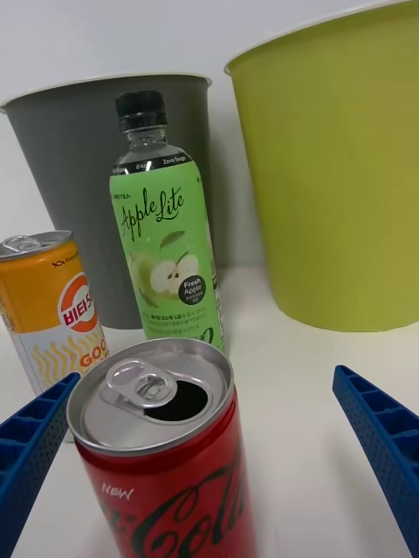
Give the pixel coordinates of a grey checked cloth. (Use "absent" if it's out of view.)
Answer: absent
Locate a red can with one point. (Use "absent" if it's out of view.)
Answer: (161, 462)
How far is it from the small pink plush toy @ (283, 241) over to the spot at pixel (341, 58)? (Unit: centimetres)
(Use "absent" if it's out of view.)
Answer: absent
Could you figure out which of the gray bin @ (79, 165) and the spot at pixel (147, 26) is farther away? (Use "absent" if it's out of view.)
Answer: spot at pixel (147, 26)
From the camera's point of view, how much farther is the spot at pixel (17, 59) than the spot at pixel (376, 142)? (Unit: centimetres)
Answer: 20.3
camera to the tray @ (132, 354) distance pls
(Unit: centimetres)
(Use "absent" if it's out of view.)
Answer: absent
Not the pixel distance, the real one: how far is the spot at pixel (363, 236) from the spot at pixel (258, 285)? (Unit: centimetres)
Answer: 17.6
